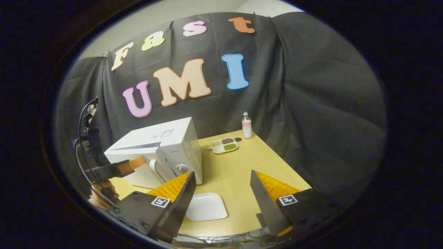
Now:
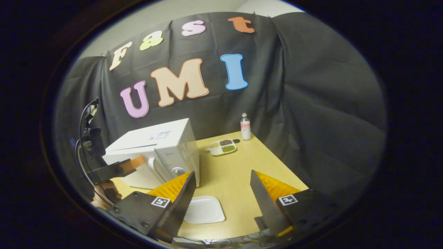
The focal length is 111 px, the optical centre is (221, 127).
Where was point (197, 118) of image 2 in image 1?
[199, 117]
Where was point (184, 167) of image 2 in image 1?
[188, 164]
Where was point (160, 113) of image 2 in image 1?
[162, 112]
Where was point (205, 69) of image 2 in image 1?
[207, 69]
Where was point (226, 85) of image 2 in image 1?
[227, 84]
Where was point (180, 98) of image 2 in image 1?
[183, 97]
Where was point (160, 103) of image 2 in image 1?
[163, 103]
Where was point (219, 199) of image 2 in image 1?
[222, 196]
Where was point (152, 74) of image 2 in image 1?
[154, 74]
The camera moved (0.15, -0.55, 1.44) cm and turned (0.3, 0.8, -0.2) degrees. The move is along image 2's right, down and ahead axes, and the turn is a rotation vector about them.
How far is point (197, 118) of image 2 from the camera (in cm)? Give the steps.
Same point in image 1: (199, 117)
Lens distortion: small
With the camera's turn undone = (199, 117) rotated by (-0.3, -0.8, 0.2) degrees = (197, 117)
Shift in y = 117 - 118 = -1 px, too small to triangulate
Estimated depth ≈ 75.6 cm
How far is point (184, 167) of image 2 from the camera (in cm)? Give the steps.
Same point in image 1: (188, 164)
Lens distortion: too large to triangulate
Estimated depth ≈ 31.7 cm
